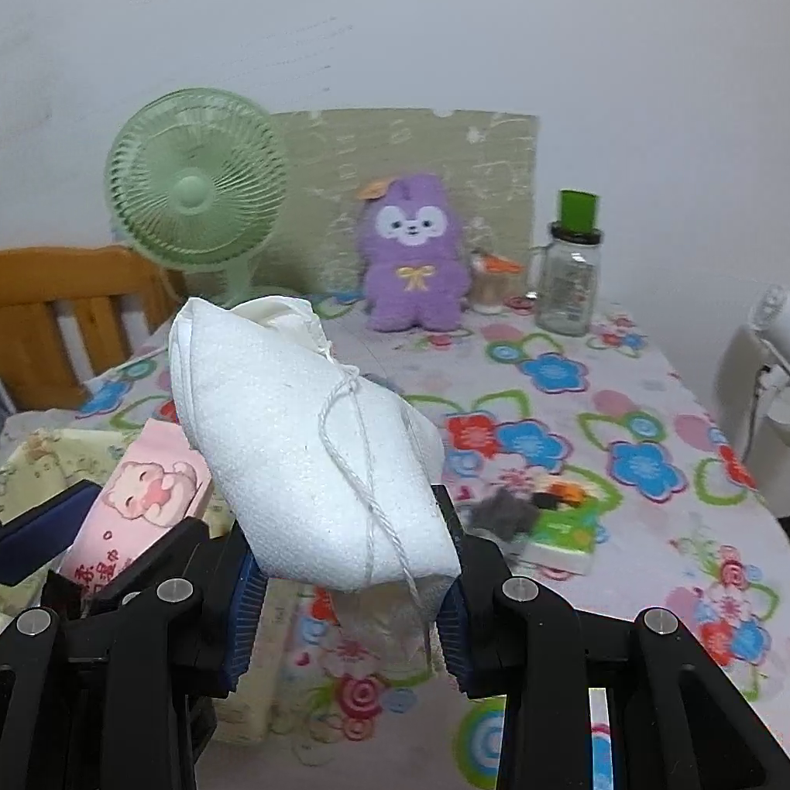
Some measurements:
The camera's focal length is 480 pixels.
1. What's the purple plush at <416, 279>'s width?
12.2 centimetres
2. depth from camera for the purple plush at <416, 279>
58.0 centimetres
